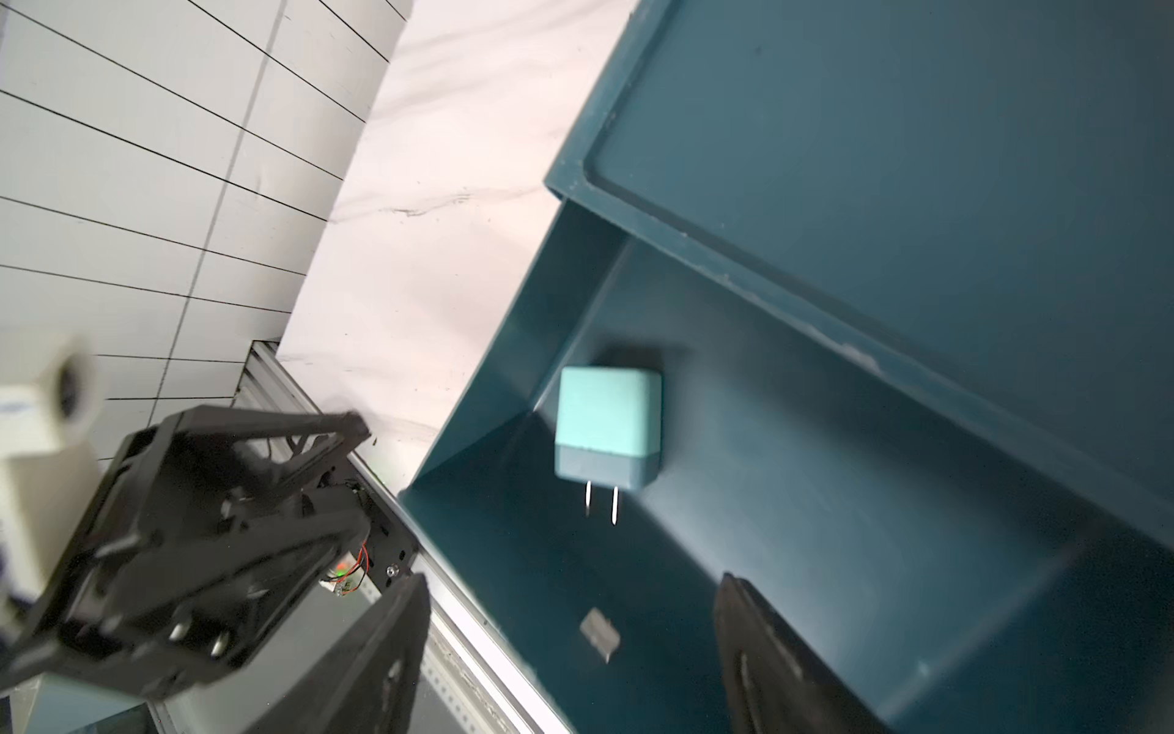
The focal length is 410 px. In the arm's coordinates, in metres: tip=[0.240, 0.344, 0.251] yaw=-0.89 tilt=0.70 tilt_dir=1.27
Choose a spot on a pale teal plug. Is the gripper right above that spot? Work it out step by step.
Pale teal plug: at (606, 429)
Where the gripper would land: (669, 514)
Error right in the image ~ -0.019 m
Error up in the image ~ 0.035 m
Image right, in the arm's axes = (cos(yaw), sin(yaw)) = (cos(-0.89), sin(-0.89)) = (0.629, -0.777)
Image up, in the arm's axes = (-sin(yaw), cos(yaw)) = (0.777, 0.629)
Move = error right * image right + error up * image up = -0.019 * (0.629, -0.777) + 0.035 * (0.777, 0.629) = (0.015, 0.037) m
New position = tip + move = (0.240, 0.344) + (0.015, 0.037) = (0.255, 0.381) m
Distance to move = sqrt(0.015**2 + 0.037**2) = 0.040 m
Lined up (within 0.02 m)? 0.040 >= 0.02, so no
